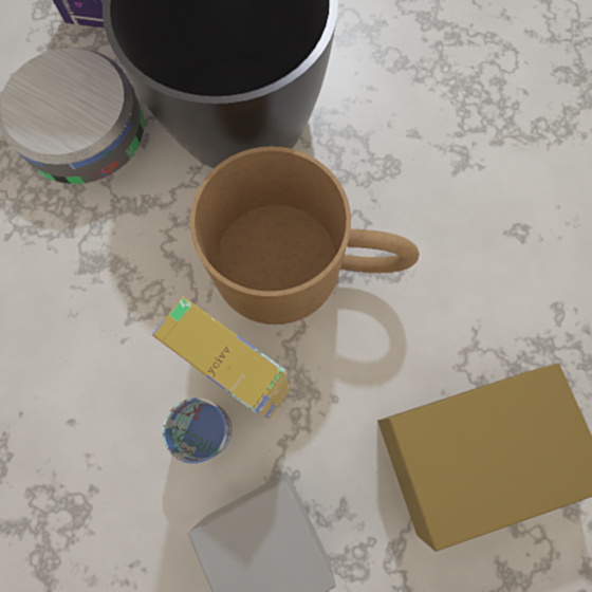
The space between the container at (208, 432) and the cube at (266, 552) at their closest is 0.026 metres.
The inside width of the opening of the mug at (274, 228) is 0.077 metres.
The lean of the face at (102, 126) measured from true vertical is 90 degrees.
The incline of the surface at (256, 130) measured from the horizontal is 84 degrees.
